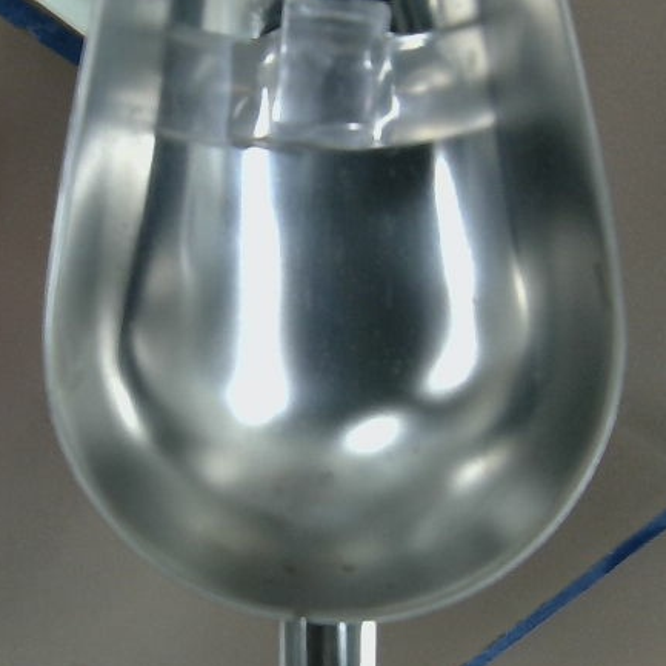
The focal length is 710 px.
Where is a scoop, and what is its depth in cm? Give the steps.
Position in the image: (333, 309)
Edge pixels: (46, 367), (620, 367)
Span in pixels = 620 − 46 = 574 px
Real span ≈ 12.4 cm
Distance = focal length × real span / span in pixels = 710 × 12.4 / 574 = 15.3 cm
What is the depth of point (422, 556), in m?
0.133
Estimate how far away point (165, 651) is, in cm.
43.9
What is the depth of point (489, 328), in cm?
15.8
